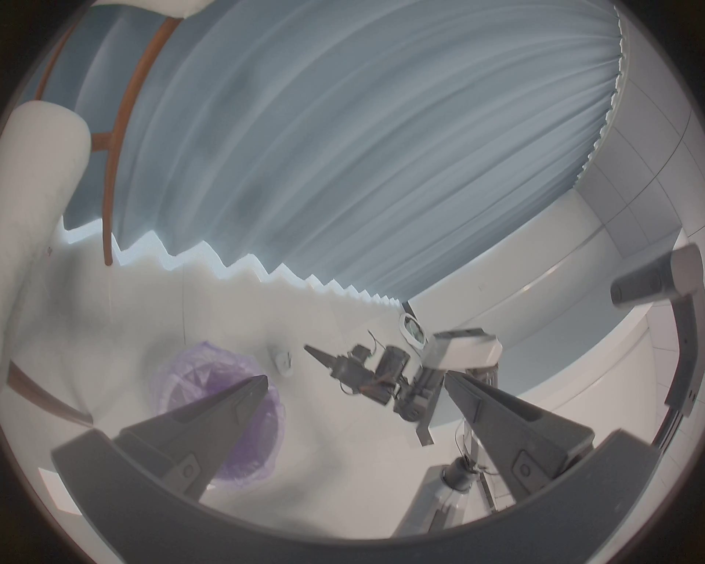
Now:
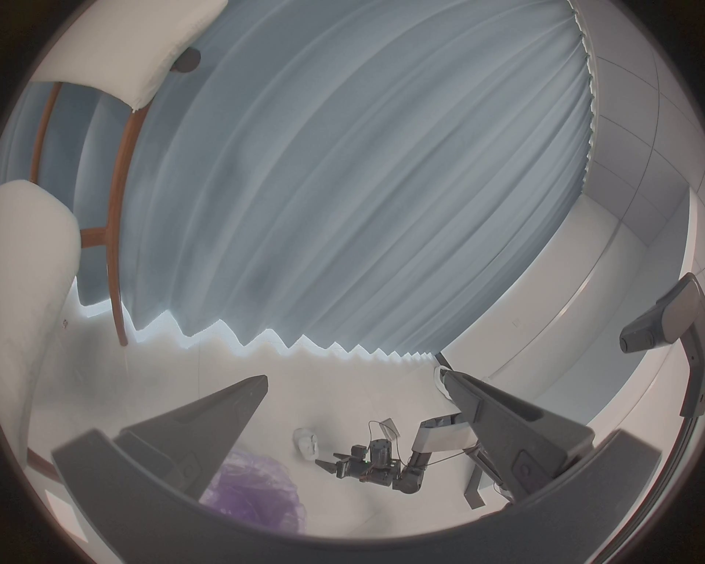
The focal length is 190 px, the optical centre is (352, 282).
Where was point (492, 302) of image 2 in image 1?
[463, 263]
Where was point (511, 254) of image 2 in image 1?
[489, 221]
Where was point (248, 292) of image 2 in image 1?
[236, 213]
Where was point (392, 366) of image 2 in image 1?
[362, 305]
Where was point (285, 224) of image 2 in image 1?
[283, 146]
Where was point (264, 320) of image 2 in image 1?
[248, 244]
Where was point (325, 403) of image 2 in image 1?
[300, 328]
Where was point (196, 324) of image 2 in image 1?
[182, 244]
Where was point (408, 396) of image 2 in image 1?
[374, 334]
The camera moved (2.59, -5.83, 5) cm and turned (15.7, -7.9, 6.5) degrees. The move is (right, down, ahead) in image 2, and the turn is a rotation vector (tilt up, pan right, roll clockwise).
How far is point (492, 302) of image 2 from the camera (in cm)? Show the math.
Match in image 1: (463, 263)
Lens distortion: too large to triangulate
Depth by eye ≈ 162.0 cm
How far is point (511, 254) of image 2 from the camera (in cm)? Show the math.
Match in image 1: (489, 221)
Lens distortion: too large to triangulate
Depth by eye ≈ 103.3 cm
